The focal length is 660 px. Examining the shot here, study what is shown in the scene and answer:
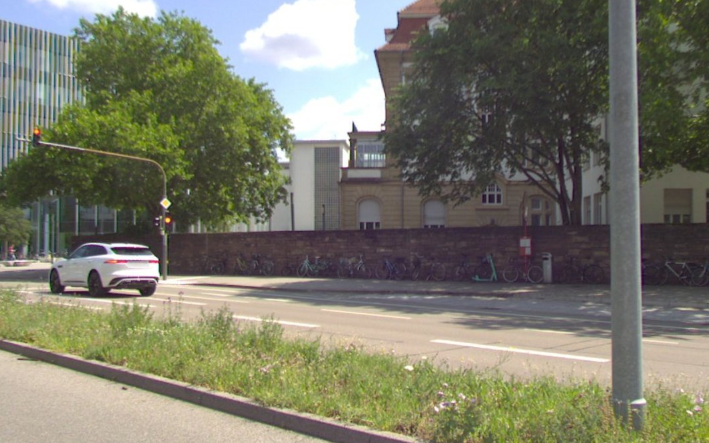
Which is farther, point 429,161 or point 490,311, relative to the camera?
point 429,161

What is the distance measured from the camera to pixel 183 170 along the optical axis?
120ft

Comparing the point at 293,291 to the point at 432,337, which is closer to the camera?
the point at 432,337

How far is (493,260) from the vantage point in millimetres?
26548

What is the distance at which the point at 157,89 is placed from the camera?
39431 mm

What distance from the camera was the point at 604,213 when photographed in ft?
110

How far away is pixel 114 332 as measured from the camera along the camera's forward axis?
30.5 feet

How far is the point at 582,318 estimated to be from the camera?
16.3m

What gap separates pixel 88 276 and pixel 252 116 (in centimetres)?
2081

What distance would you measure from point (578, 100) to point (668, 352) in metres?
14.4

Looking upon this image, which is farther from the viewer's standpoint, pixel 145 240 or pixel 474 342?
pixel 145 240

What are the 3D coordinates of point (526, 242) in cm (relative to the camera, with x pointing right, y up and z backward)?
(688, -81, -2635)

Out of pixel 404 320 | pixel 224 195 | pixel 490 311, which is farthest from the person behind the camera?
pixel 224 195

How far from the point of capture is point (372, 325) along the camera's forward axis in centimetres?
1358

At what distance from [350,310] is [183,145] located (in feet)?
75.9

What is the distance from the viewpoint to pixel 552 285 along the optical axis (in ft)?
82.9

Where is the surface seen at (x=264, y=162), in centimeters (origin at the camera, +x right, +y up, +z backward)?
(-543, 349, -4037)

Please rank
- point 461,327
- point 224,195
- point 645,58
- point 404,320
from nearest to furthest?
point 645,58
point 461,327
point 404,320
point 224,195

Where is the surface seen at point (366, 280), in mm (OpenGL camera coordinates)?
(561, -2646, -30856)

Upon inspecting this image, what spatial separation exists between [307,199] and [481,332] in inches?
2426

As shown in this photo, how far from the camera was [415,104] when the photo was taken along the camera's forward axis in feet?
92.2

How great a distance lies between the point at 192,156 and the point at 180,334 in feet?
95.0

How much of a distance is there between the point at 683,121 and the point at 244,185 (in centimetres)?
3096
